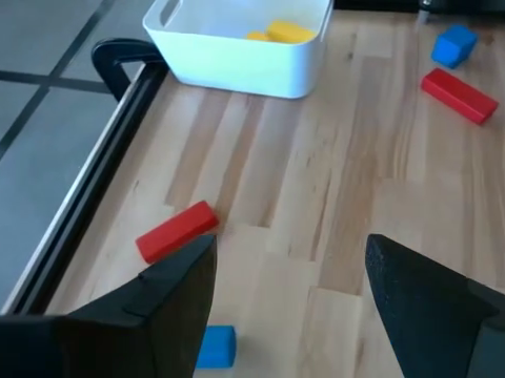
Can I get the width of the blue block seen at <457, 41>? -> About 1.6 in.
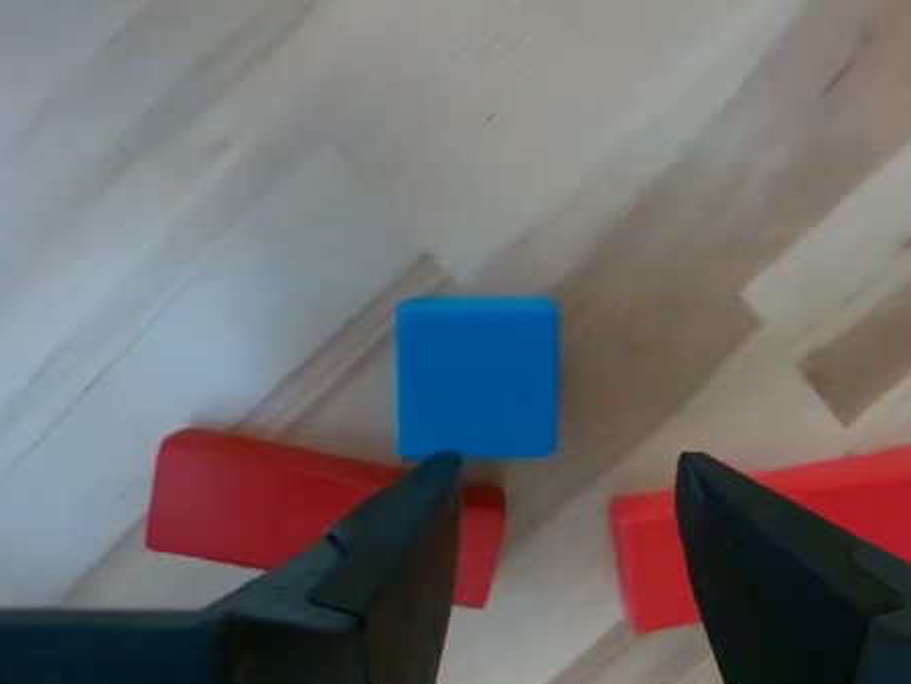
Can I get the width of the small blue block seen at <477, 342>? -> About 1.2 in.
